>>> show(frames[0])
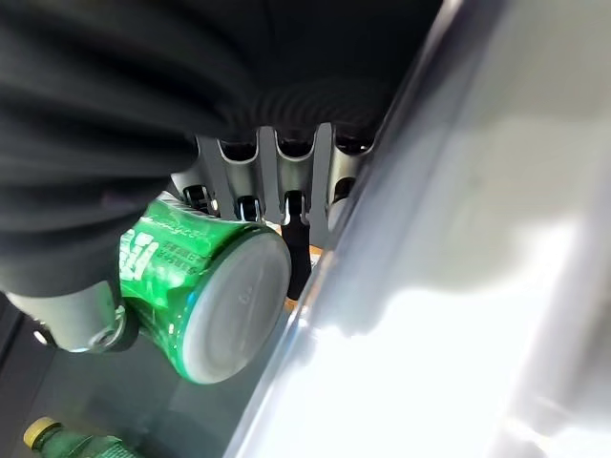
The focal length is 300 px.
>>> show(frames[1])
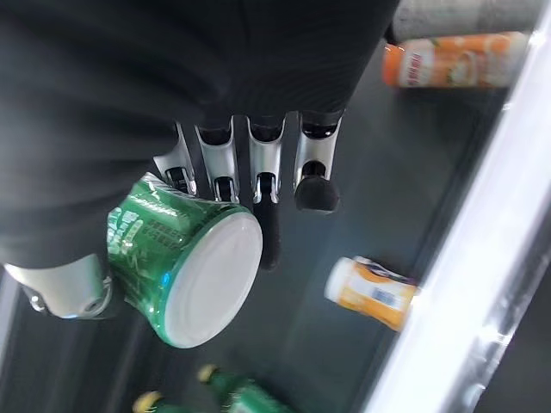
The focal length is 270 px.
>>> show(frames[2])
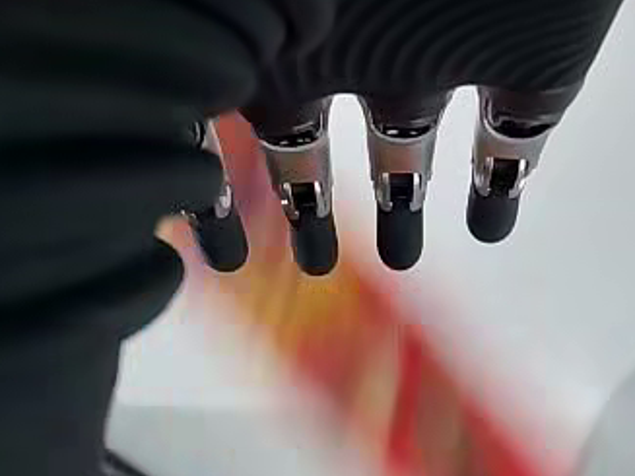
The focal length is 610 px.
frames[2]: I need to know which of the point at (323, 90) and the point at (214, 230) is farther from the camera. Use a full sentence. Of the two, the point at (323, 90) and the point at (214, 230), the farther is the point at (214, 230).
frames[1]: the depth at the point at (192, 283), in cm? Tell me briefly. The point at (192, 283) sits 8.5 cm from the camera.
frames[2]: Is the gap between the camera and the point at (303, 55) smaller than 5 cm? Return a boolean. False
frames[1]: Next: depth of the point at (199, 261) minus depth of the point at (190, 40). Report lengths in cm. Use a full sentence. From the viewpoint, the point at (199, 261) is farther than the point at (190, 40) by approximately 3.5 cm.
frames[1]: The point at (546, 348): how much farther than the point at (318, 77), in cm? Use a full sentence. From the camera, the point at (546, 348) is more distant than the point at (318, 77) by 10.8 cm.
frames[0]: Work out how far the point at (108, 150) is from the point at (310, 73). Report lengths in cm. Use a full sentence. The estimated distance from the point at (310, 73) to the point at (108, 150) is 4.3 cm.
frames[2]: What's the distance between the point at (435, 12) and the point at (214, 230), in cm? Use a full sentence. Between the point at (435, 12) and the point at (214, 230), the distance is 10.8 cm.
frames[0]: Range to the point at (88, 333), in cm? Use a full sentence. The camera is separated from the point at (88, 333) by 8.2 cm.
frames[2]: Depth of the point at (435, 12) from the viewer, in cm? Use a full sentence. The distance from the camera to the point at (435, 12) is 7.3 cm.
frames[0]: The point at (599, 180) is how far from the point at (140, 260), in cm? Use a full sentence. Between the point at (140, 260) and the point at (599, 180), the distance is 13.0 cm.
